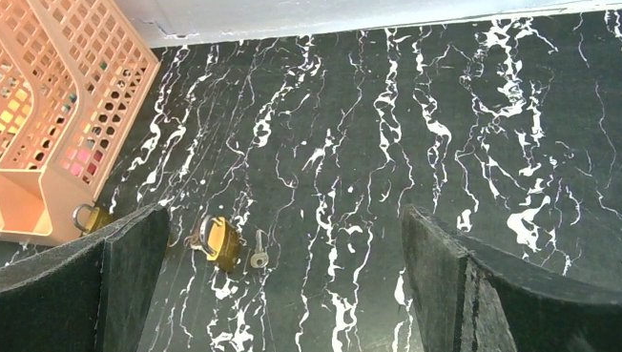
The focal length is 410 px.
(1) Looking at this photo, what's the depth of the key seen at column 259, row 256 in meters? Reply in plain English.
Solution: 0.45m or so.
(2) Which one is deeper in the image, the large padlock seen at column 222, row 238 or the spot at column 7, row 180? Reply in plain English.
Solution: It would be the spot at column 7, row 180.
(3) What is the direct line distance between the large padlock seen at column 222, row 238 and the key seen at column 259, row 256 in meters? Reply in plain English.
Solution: 0.05m or so.
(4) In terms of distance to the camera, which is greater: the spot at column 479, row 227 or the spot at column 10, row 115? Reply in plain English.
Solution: the spot at column 10, row 115
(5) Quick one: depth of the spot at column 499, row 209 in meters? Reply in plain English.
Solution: Estimated at 0.41m.
